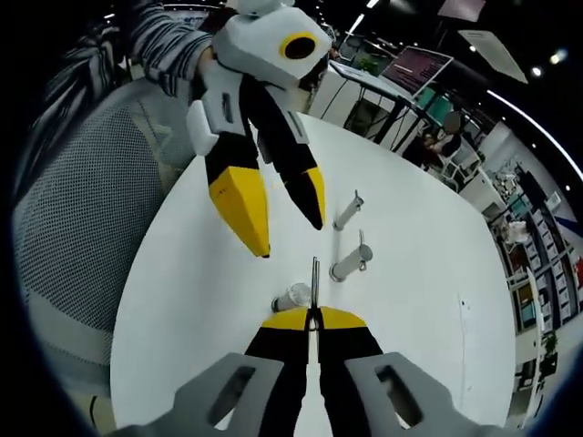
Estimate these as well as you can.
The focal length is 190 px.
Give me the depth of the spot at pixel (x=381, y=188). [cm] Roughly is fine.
About 40 centimetres.

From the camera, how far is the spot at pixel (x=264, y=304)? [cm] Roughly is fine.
About 19 centimetres.

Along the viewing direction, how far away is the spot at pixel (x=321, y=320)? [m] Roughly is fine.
About 0.10 metres.

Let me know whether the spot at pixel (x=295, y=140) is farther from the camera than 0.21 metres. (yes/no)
No.

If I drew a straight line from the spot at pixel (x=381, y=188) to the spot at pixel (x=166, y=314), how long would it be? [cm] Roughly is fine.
About 44 centimetres.

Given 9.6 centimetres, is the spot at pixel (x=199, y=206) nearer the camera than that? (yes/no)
No.

